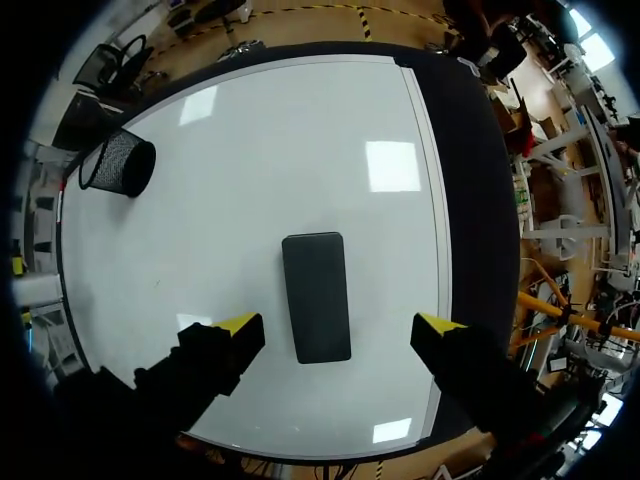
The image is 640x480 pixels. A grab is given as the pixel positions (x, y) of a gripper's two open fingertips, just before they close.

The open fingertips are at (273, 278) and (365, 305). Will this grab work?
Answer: Yes

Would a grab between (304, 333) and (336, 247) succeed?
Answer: No

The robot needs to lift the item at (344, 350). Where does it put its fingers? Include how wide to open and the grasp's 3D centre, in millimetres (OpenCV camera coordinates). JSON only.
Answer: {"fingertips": [[282, 297], [357, 291]], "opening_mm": 69, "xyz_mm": [-13, 50, 187]}

